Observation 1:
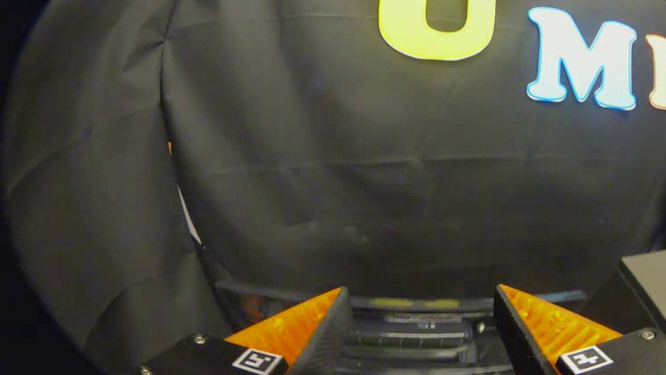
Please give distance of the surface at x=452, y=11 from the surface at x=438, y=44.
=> 10.5 cm
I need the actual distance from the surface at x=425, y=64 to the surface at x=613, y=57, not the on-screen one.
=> 54.8 cm
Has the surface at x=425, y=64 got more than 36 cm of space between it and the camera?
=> yes
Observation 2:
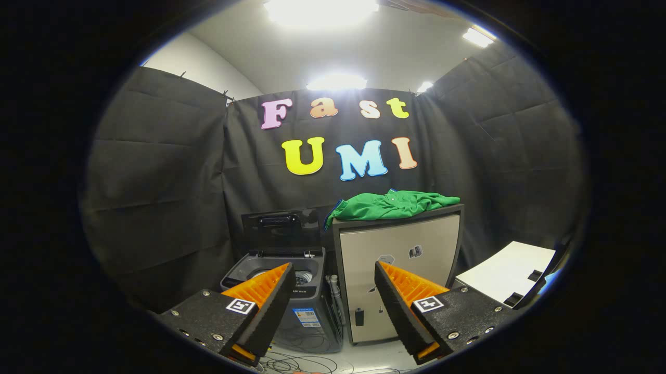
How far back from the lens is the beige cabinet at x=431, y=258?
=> 38.3 cm
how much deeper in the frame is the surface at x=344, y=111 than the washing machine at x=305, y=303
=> 86.3 cm
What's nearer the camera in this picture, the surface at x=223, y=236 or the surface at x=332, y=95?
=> the surface at x=223, y=236
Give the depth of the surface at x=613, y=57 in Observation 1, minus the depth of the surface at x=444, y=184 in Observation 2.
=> -65.8 cm
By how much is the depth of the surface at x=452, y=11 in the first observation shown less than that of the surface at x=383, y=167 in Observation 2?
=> 68.9 cm
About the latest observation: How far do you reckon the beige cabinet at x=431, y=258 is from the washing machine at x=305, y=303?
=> 37.7 cm
